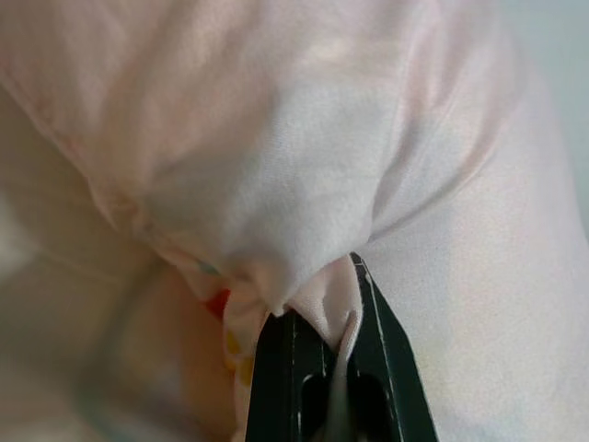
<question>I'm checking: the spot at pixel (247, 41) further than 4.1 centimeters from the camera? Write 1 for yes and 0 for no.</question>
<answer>1</answer>
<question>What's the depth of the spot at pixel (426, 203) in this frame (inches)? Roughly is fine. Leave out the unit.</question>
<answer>4</answer>
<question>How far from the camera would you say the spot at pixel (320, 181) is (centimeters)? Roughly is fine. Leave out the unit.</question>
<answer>7</answer>
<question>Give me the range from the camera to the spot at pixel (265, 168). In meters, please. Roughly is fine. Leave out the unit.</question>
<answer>0.07</answer>
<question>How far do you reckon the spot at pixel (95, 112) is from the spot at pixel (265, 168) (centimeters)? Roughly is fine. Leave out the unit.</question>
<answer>4</answer>
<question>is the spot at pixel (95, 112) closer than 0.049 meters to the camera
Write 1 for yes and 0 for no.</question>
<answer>0</answer>
